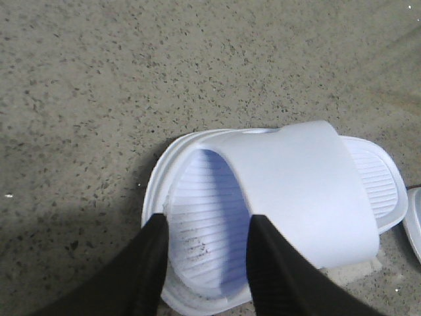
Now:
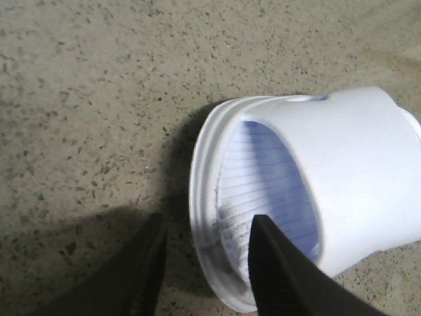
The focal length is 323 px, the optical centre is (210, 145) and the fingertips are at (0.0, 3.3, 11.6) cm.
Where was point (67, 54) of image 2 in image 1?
[81, 97]
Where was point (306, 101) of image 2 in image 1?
[261, 133]
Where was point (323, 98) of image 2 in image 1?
[276, 130]
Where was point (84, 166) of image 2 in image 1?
[88, 181]
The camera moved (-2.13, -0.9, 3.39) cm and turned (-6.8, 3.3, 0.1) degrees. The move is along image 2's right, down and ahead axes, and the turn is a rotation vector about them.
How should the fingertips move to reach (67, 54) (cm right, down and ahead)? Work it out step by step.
Same point in image 1: (81, 97)
Lens distortion: small
Corrected for the turn = (81, 97) rotated by (6.8, -3.3, -0.1) degrees = (55, 55)
Parallax in x = 55 - 67 = -12 px
Pixels from centre = 55 - 210 = -155 px
Depth = (focal length * move right - pixels from centre * move ahead) / parallax = (323 * (-2.13) - (-155) * 3.39) / (-12) = (-687.99 - (-525.45)) / (-12) = -162.54 / (-12) = 13.5 cm
Right of the camera = (x - centre x) * depth / focal length = (67 - 210) * 13.5 / 323 = -6.0 cm
Down from the camera = (y - centre y) * depth / focal length = (54 - 145) * 13.5 / 323 = -3.8 cm
Offset = (right, down, depth) - fingertips = (-6.0, -3.8, 13.5) - (0.0, 3.3, 11.6) = (-6.0, -7.1, 1.9) cm
Would the fingertips close on that exact spot? no
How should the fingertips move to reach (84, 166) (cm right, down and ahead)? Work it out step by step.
Same point in image 1: (88, 181)
Lens distortion: small
Corrected for the turn = (88, 181) rotated by (6.8, -3.3, -0.1) degrees = (67, 143)
Parallax in y = 143 - 166 = -23 px
Pixels from centre = 143 - 145 = -2 px
Depth = (focal length * move down - pixels from centre * move ahead) / parallax = (323 * (-0.9) - (-2) * 3.39) / (-23) = (-290.7 - (-6.78)) / (-23) = -283.92 / (-23) = 12.3 cm
Right of the camera = (x - centre x) * depth / focal length = (84 - 210) * 12.3 / 323 = -4.8 cm
Down from the camera = (y - centre y) * depth / focal length = (166 - 145) * 12.3 / 323 = 0.8 cm
Offset = (right, down, depth) - fingertips = (-4.8, 0.8, 12.3) - (0.0, 3.3, 11.6) = (-4.8, -2.5, 0.7) cm
Would the fingertips close on that exact spot? no
